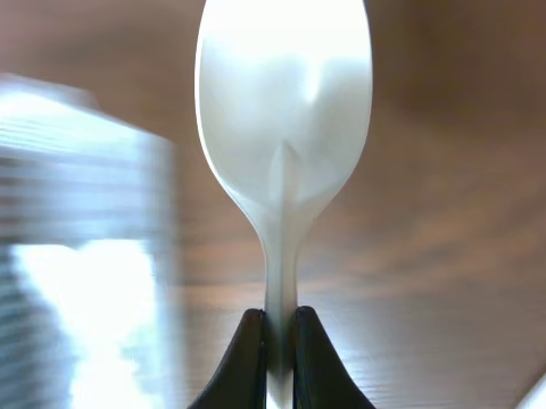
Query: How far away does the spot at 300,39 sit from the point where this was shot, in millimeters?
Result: 140 millimeters, roughly.
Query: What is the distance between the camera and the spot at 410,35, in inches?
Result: That's 7.8 inches.
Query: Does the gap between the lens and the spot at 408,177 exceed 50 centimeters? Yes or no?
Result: no
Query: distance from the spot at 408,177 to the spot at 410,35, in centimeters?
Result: roughly 7.6 centimeters
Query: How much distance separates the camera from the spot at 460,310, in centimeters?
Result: It's about 19.8 centimeters away.
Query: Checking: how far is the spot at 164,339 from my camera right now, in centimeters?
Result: It's about 24.8 centimeters away.
